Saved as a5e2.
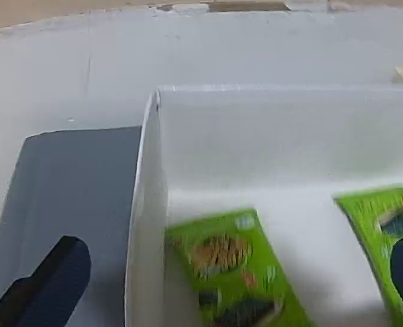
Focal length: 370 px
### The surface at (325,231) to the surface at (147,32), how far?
~0.269 metres.

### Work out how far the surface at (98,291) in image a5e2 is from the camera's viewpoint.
~0.278 metres.

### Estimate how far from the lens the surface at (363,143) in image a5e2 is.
~0.303 metres.

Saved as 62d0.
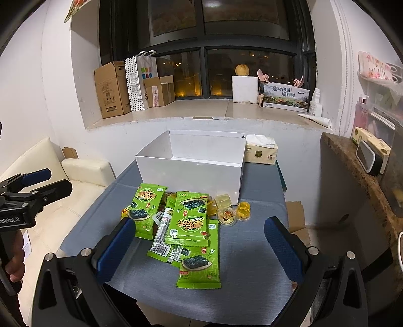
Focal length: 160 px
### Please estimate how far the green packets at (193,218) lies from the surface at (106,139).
~0.824 metres.

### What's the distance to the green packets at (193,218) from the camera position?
~0.300 metres.

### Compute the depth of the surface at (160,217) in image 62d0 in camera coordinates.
~0.317 metres.

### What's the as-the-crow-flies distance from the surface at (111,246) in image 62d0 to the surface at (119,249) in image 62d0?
~0.009 metres.

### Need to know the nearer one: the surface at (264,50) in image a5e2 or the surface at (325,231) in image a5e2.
The surface at (325,231) in image a5e2.

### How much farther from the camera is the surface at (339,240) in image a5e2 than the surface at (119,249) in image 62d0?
0.221 metres.

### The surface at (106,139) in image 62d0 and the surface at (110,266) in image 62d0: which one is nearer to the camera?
The surface at (110,266) in image 62d0.

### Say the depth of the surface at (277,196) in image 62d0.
~0.397 metres.

